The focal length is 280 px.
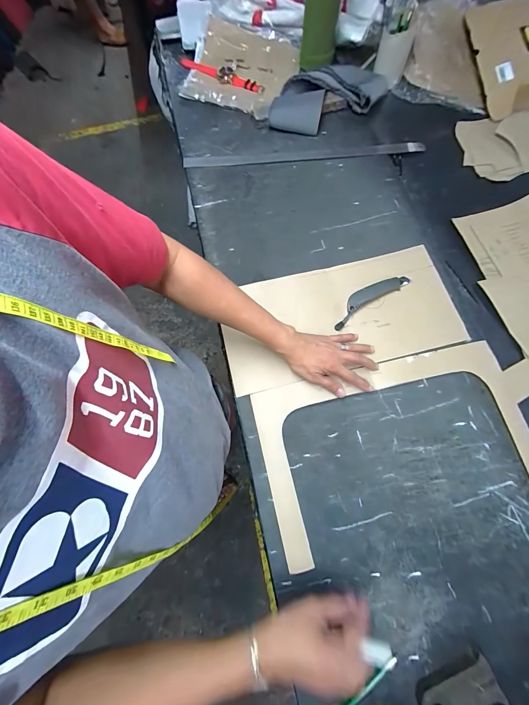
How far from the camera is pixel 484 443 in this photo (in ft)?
1.632

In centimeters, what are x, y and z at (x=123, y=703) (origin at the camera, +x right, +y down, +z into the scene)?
(-14.3, 35.6, 28.1)

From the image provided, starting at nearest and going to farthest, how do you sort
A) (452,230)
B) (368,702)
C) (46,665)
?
(46,665) < (368,702) < (452,230)

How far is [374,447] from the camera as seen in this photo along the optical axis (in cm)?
49.8

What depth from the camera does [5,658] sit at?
0.178 meters

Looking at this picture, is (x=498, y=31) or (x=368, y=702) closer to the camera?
(x=368, y=702)

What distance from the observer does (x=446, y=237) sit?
2.118ft

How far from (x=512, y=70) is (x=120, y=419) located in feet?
3.849

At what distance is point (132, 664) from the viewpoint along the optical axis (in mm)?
306

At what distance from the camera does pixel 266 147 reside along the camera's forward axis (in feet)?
2.378

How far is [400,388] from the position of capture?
53.0 cm

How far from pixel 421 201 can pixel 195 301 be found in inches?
24.74

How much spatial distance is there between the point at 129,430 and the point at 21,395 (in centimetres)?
9.0

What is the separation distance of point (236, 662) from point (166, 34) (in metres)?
1.490

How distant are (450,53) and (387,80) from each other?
201 millimetres

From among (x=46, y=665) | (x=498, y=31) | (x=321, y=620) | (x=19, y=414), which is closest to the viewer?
(x=19, y=414)

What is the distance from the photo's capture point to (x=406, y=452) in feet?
1.622

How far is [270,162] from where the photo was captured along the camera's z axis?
713 millimetres

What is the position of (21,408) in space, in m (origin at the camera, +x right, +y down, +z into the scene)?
(-0.146, 0.034, 0.167)

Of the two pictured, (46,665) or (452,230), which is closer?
(46,665)

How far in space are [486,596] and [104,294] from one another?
2.209 ft

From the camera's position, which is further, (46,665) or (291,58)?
(291,58)

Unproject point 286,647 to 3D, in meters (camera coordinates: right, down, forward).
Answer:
(0.027, 0.356, 0.335)
